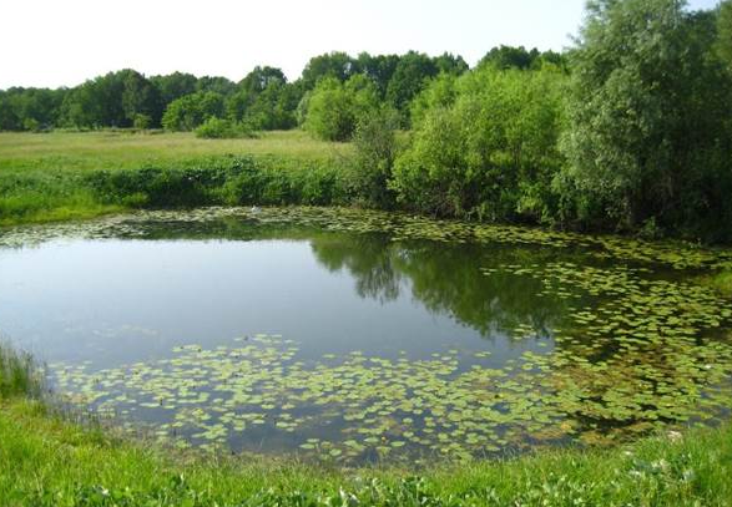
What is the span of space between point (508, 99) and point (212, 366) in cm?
1990

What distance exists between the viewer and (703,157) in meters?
21.2

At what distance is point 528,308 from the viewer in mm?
15335

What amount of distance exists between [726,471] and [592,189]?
19.1 m

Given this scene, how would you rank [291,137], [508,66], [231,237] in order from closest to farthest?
[231,237]
[291,137]
[508,66]

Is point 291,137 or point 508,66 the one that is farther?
point 508,66

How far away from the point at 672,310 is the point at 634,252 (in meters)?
6.88

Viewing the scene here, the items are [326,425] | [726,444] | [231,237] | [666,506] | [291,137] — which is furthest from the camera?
[291,137]

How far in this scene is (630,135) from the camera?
69.6 ft

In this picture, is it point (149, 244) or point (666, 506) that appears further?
point (149, 244)

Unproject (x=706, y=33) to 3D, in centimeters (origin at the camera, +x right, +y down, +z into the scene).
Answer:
(1146, -743, 2181)

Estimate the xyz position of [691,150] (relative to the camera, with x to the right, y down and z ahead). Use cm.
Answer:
(1087, -346, 2164)

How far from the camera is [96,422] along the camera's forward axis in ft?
29.0

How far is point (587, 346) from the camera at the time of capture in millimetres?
12415

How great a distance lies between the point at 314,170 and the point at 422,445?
90.0ft

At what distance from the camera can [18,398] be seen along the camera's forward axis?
967 cm

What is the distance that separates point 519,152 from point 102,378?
802 inches

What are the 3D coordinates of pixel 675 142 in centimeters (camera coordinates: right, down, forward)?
(1040, -373, 2177)

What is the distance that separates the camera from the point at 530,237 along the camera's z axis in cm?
2404

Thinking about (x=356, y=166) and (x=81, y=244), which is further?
(x=356, y=166)

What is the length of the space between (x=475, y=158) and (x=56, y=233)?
17.0 metres

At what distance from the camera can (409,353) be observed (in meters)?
12.2

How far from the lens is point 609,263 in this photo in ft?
63.4
